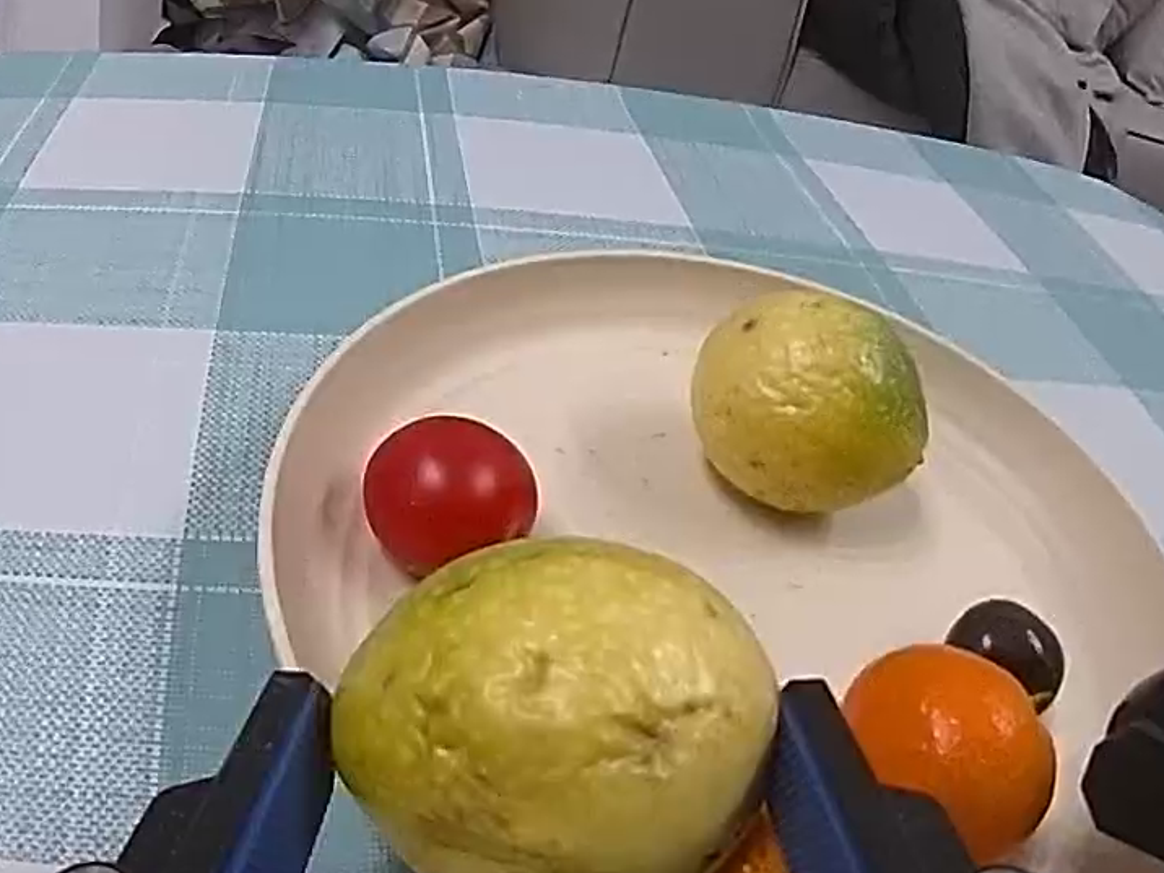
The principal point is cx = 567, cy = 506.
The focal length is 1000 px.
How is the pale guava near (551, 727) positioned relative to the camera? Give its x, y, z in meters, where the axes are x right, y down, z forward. (0.001, 0.029, 0.098)
